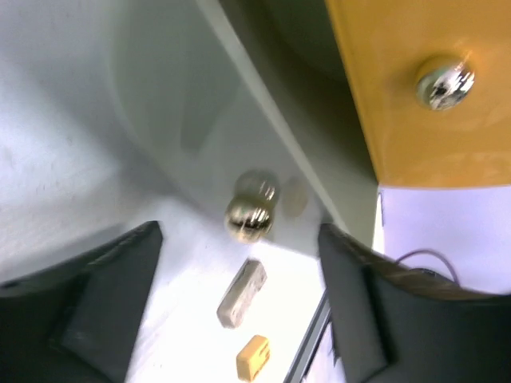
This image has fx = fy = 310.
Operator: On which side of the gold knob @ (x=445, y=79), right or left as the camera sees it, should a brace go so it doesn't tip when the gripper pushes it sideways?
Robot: right
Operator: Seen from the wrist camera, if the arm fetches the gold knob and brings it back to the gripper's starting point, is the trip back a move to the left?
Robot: yes
